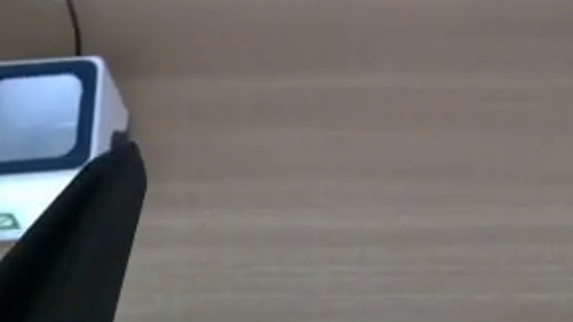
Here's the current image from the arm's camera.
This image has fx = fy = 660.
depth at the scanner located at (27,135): 45 cm
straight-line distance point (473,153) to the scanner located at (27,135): 32 cm
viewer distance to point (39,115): 46 cm
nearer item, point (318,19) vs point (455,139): point (455,139)
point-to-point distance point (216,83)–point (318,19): 12 cm
